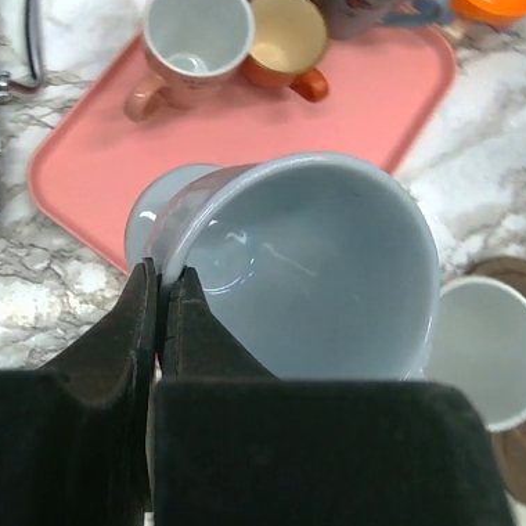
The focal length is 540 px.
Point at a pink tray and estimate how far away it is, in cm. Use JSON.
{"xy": [391, 75], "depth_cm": 43.8}
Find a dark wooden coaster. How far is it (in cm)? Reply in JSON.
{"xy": [514, 271], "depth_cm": 41.5}
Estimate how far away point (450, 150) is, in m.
0.436
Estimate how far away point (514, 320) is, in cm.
31.2
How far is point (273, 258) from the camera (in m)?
0.199
